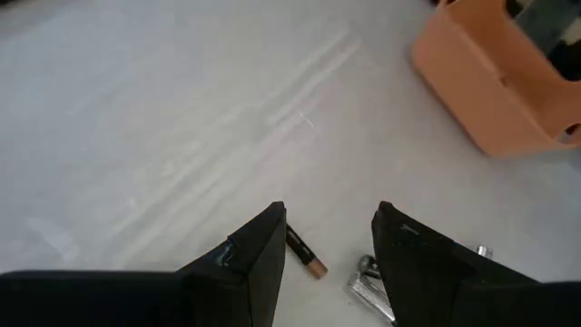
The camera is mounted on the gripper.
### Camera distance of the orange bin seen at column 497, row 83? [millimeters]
Roughly 218 mm from the viewpoint.

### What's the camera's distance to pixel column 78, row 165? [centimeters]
18.7 cm from the camera.

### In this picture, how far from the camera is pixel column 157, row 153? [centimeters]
Roughly 20.0 cm.

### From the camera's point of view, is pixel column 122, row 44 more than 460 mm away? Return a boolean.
False

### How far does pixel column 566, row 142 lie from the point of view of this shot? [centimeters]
It's 21.8 cm away.

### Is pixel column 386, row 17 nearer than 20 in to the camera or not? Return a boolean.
True

